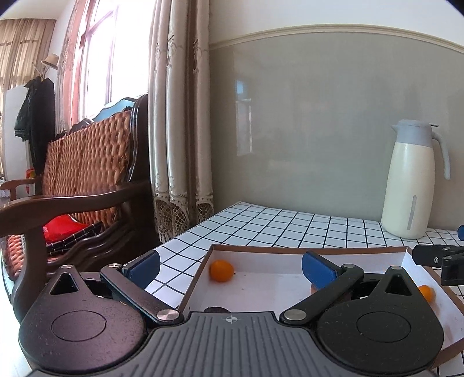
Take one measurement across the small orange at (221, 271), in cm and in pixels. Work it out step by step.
True size ≈ 3.4 cm
Edge pixels: (221, 259), (221, 283)
Apparent size = 283 − 259 = 24 px
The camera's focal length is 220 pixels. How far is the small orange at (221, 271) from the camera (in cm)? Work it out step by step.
Depth = focal length × true size ÷ apparent size = 220 × 3.4 ÷ 24 = 31.2 cm
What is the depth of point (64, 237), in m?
0.65
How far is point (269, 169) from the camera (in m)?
0.63
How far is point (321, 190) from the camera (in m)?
0.57
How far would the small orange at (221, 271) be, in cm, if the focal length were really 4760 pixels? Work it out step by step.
Depth = focal length × true size ÷ apparent size = 4760 × 3.4 ÷ 24 = 674.3 cm
